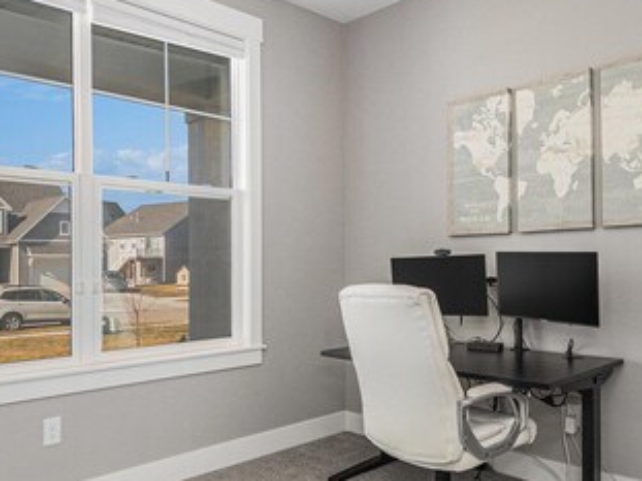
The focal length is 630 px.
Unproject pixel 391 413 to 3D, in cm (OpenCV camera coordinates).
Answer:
(30, 73, 265)

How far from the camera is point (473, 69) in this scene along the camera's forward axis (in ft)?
12.1

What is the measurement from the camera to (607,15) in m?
3.09

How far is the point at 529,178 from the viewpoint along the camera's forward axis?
133 inches

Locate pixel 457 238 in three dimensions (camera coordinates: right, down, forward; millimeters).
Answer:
(824, -13, 3782)

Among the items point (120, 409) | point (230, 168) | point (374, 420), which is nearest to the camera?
point (374, 420)

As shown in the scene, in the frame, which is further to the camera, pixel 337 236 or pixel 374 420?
pixel 337 236

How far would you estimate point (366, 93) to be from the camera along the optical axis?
14.3 feet

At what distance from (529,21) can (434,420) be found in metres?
2.22

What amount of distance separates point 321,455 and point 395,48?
2.64 metres

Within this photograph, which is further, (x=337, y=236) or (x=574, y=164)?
(x=337, y=236)

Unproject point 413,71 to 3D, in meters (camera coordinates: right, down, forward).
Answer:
(0.60, -1.08, 4.04)

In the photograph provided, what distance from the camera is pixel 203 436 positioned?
362 centimetres

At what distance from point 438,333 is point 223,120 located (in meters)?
2.13

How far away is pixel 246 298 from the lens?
12.9 feet

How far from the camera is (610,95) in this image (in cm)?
304

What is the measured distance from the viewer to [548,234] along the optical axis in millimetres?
3330

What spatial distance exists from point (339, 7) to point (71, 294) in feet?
8.23

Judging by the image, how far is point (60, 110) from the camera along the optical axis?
3.18m

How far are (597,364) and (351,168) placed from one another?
2175 millimetres

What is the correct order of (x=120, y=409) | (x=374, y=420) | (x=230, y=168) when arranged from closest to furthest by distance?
(x=374, y=420), (x=120, y=409), (x=230, y=168)

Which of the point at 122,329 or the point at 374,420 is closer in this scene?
the point at 374,420

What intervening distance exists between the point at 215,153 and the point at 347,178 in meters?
1.03
